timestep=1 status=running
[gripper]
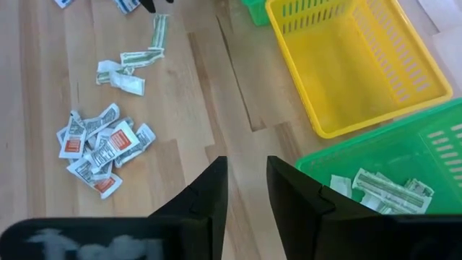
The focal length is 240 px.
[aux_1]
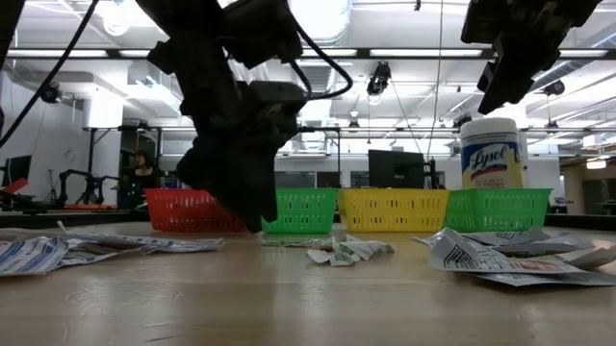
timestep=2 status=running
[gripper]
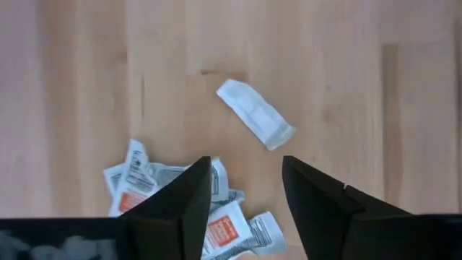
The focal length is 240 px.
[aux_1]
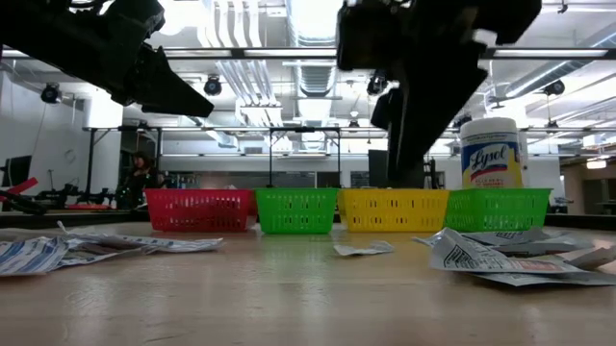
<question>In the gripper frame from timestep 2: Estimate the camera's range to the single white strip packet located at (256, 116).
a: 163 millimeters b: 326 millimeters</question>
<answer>a</answer>
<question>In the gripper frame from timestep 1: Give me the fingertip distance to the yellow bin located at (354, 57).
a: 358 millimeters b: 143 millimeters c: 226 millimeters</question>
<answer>c</answer>
